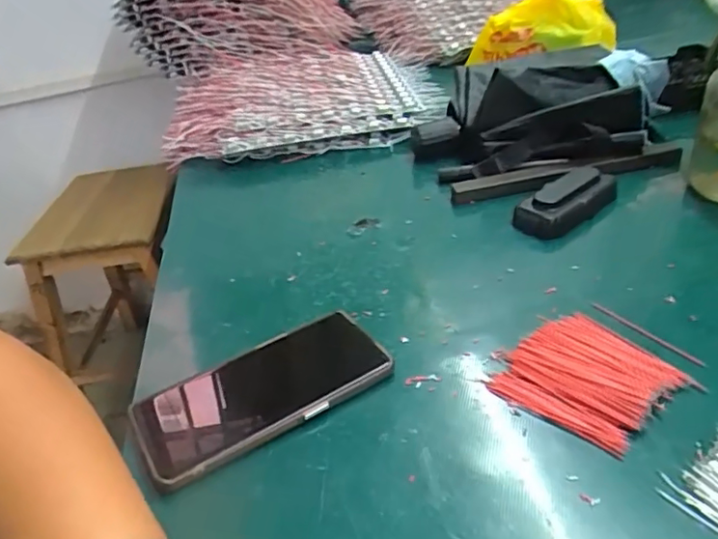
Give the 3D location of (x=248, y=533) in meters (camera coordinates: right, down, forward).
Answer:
(-0.057, 0.137, 0.295)

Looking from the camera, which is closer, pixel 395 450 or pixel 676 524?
pixel 676 524

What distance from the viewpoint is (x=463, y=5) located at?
879 millimetres

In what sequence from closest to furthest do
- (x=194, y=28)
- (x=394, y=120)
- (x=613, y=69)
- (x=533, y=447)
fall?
1. (x=533, y=447)
2. (x=613, y=69)
3. (x=394, y=120)
4. (x=194, y=28)

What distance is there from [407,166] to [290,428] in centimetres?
39.4

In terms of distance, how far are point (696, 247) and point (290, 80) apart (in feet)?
1.917

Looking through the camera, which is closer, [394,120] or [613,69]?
[613,69]

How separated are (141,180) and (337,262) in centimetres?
87.0

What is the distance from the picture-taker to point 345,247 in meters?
0.522

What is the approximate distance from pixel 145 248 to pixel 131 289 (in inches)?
20.89

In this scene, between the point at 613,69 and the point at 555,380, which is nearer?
the point at 555,380

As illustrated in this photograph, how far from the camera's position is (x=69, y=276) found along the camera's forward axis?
4.972ft

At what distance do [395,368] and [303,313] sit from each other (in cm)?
9.9

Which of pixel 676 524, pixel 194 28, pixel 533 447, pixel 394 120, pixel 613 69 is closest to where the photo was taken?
pixel 676 524

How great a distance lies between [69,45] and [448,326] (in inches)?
44.30

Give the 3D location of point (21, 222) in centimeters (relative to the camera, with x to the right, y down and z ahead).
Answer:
(-86.9, -12.1, 146.3)

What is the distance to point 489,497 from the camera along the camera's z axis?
0.303 m

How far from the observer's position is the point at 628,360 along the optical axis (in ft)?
1.159

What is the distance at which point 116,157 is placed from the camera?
1259 millimetres

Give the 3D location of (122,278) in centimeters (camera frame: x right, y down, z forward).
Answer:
(-63.1, 2.4, 151.3)

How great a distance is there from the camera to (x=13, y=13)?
1.185 meters

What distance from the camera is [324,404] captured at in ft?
1.164

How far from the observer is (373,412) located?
14.14 inches
